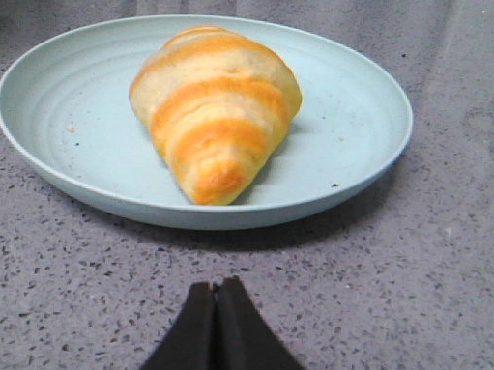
I'm about to grab the croissant at pixel (217, 111). How wide is it? Answer in a sentence.
I'd put it at 7.4 cm.
Range to the croissant at pixel (217, 111)? Tell me briefly.
About 20.2 cm from the camera.
